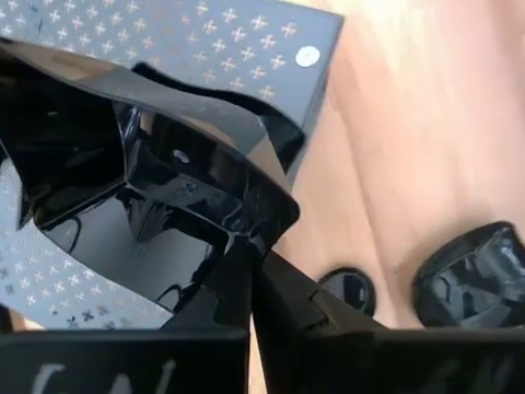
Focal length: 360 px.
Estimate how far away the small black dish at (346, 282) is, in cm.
27.8
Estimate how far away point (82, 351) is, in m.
0.034
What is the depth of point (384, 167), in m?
0.289
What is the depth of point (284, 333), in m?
0.069
